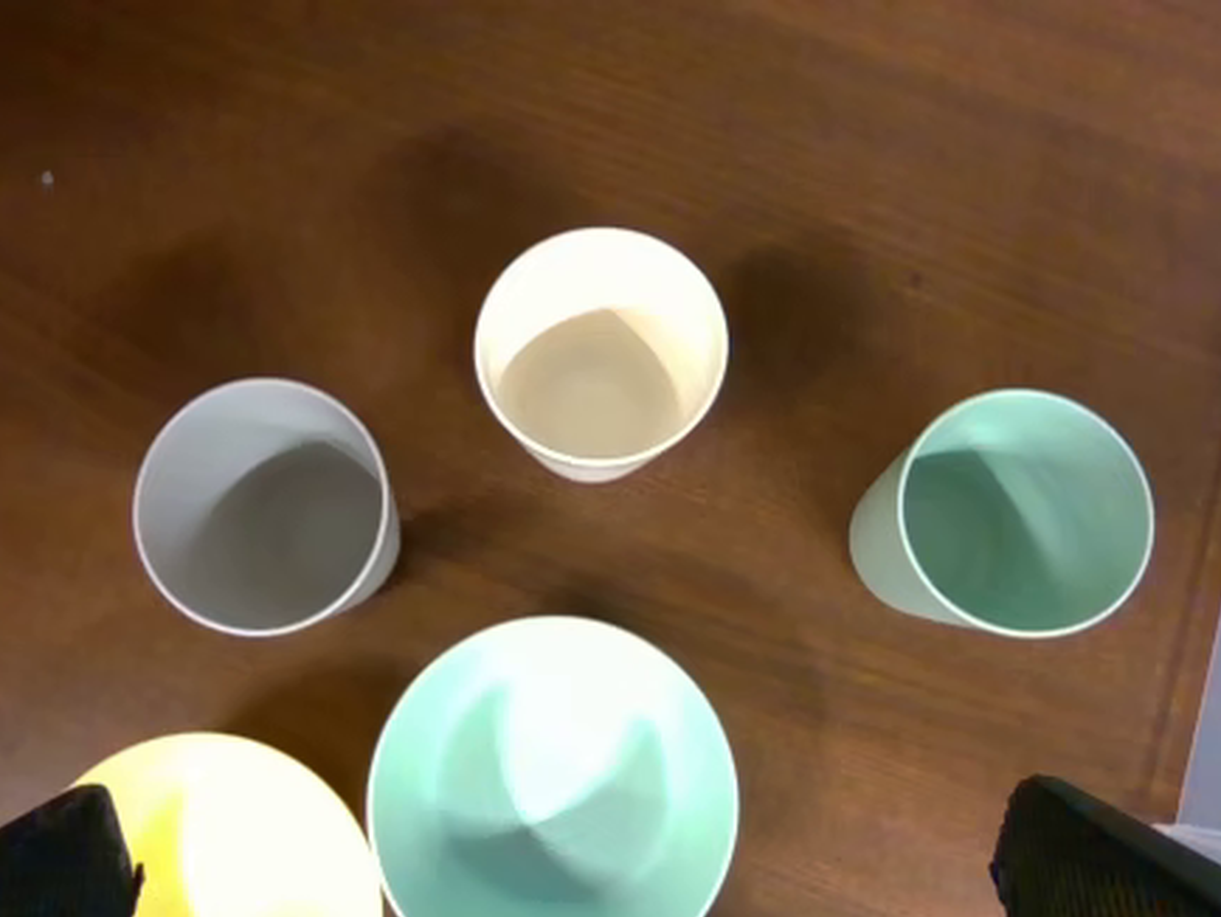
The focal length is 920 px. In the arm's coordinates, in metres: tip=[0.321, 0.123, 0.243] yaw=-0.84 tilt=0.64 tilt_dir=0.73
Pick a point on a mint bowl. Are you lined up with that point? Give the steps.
Mint bowl: pixel (555, 805)
Going straight down, the gripper lands at: (567, 720)
Offset right in the picture: about -0.004 m
Offset up in the picture: about -0.031 m
Picture right, in the arm's axes = (cos(yaw), sin(yaw)) = (cos(-0.84), sin(-0.84)) = (0.667, -0.745)
Picture up, in the arm's axes = (-sin(yaw), cos(yaw)) = (0.745, 0.667)
Move = offset right * picture right + offset up * picture up = -0.004 * (0.667, -0.745) + (-0.031) * (0.745, 0.667) = (-0.026, -0.018) m
New position = tip + move = (0.321, 0.123) + (-0.026, -0.018) = (0.295, 0.105) m
Distance to move = sqrt((-0.026)^2 + (-0.018)^2) = 0.032 m
Lined up (within 0.02 m)? 0.032 >= 0.02, so no
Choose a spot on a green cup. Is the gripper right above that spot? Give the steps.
Green cup: pixel (1025, 516)
Going straight down, the gripper lands at: (567, 720)
Offset right in the picture: about 0.167 m
Offset up in the picture: about 0.075 m
Picture right, in the arm's axes = (cos(yaw), sin(yaw)) = (cos(-0.84), sin(-0.84)) = (0.667, -0.745)
Picture up, in the arm's axes = (-sin(yaw), cos(yaw)) = (0.745, 0.667)
Move = offset right * picture right + offset up * picture up = 0.167 * (0.667, -0.745) + 0.075 * (0.745, 0.667) = (0.167, -0.074) m
New position = tip + move = (0.321, 0.123) + (0.167, -0.074) = (0.488, 0.049) m
Distance to move = sqrt(0.167^2 + (-0.074)^2) = 0.183 m
Lined up (within 0.02 m)? 0.183 >= 0.02, so no
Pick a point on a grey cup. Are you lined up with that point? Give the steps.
Grey cup: pixel (260, 507)
Going straight down, the gripper lands at: (567, 720)
Offset right in the picture: about -0.120 m
Offset up in the picture: about 0.079 m
Picture right, in the arm's axes = (cos(yaw), sin(yaw)) = (cos(-0.84), sin(-0.84)) = (0.667, -0.745)
Picture up, in the arm's axes = (-sin(yaw), cos(yaw)) = (0.745, 0.667)
Move = offset right * picture right + offset up * picture up = -0.120 * (0.667, -0.745) + 0.079 * (0.745, 0.667) = (-0.021, 0.142) m
New position = tip + move = (0.321, 0.123) + (-0.021, 0.142) = (0.300, 0.265) m
Distance to move = sqrt((-0.021)^2 + 0.142^2) = 0.144 m
Lined up (within 0.02 m)? 0.144 >= 0.02, so no
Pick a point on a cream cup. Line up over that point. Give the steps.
Cream cup: pixel (600, 353)
Going straight down, the gripper lands at: (567, 720)
Offset right in the picture: about 0.011 m
Offset up in the picture: about 0.143 m
Picture right, in the arm's axes = (cos(yaw), sin(yaw)) = (cos(-0.84), sin(-0.84)) = (0.667, -0.745)
Picture up, in the arm's axes = (-sin(yaw), cos(yaw)) = (0.745, 0.667)
Move = offset right * picture right + offset up * picture up = 0.011 * (0.667, -0.745) + 0.143 * (0.745, 0.667) = (0.114, 0.087) m
New position = tip + move = (0.321, 0.123) + (0.114, 0.087) = (0.435, 0.210) m
Distance to move = sqrt(0.114^2 + 0.087^2) = 0.143 m
Lined up before moving (within 0.02 m)? 0.143 >= 0.02, so no
